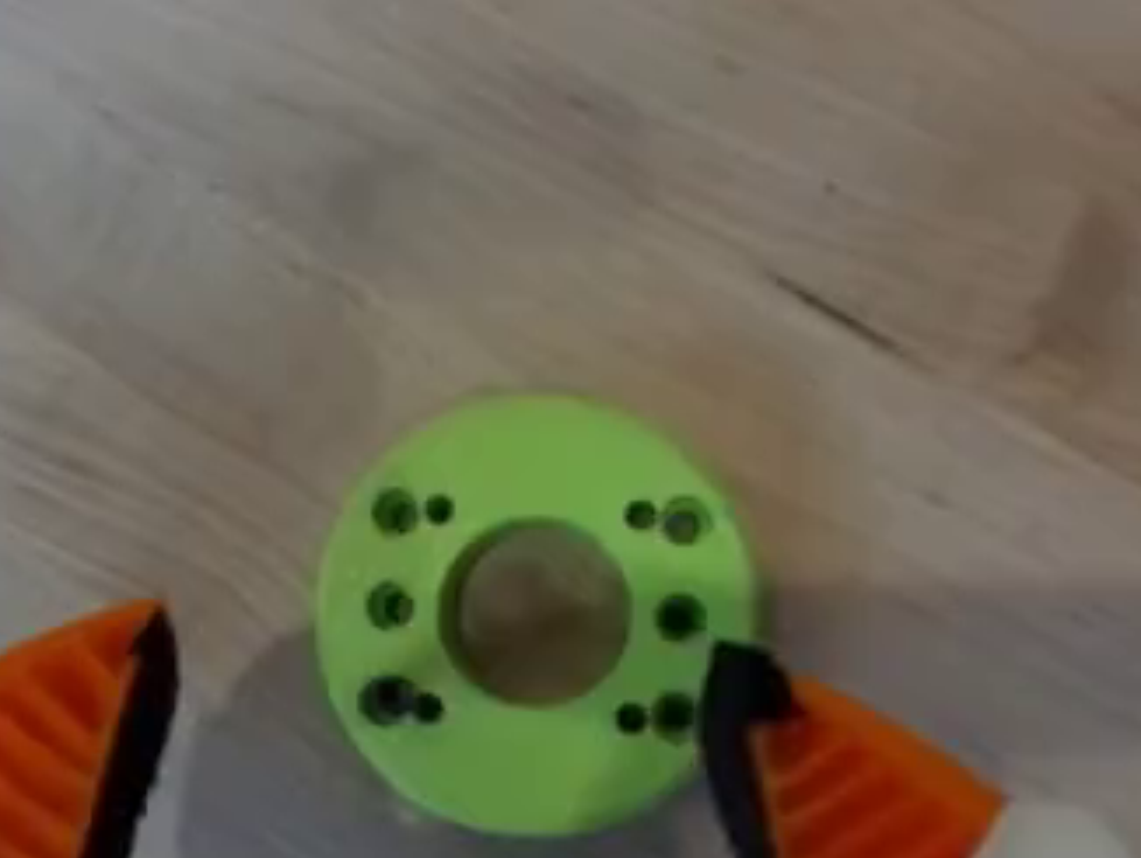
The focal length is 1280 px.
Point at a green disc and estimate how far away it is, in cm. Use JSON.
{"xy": [512, 768], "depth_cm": 25.0}
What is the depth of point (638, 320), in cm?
27.3
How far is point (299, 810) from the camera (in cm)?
27.6
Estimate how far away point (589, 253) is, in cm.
27.6
